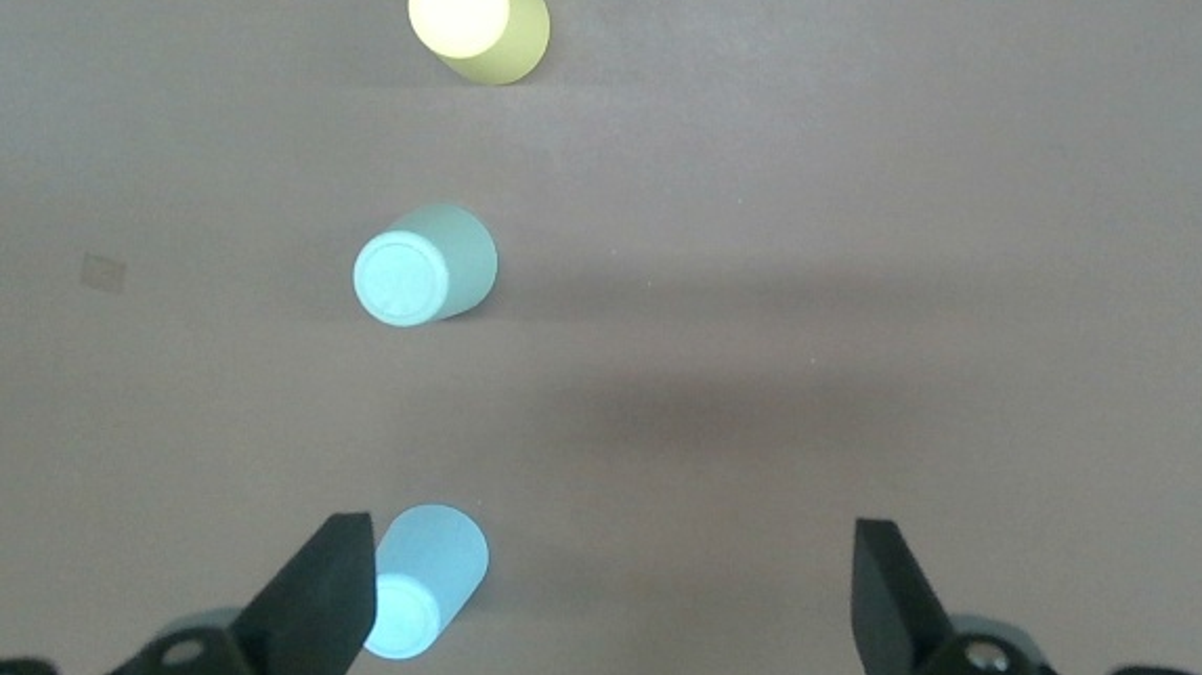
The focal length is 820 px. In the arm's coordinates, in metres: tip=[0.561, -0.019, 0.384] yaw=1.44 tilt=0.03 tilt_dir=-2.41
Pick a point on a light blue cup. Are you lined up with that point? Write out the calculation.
Light blue cup: pixel (431, 269)
Going straight down, the gripper lands at: (669, 276)
Error right in the image ≈ -0.135 m
Error up in the image ≈ 0.016 m
Image right, in the arm's axes = (cos(yaw), sin(yaw)) = (cos(1.44), sin(1.44)) = (0.130, 0.991)
Image up, in the arm's axes = (-sin(yaw), cos(yaw)) = (-0.991, 0.130)
Move = error right × image right + error up × image up = -0.135 × (0.130, 0.991) + 0.016 × (-0.991, 0.130) = (-0.033, -0.132) m
Goal = tip + move = (0.561, -0.019) + (-0.033, -0.132) = (0.528, -0.151) m
Length of the move = √((-0.033)² + (-0.132)²) = 0.136 m
Lined up (within 0.02 m)? 0.136 ≥ 0.02, so no
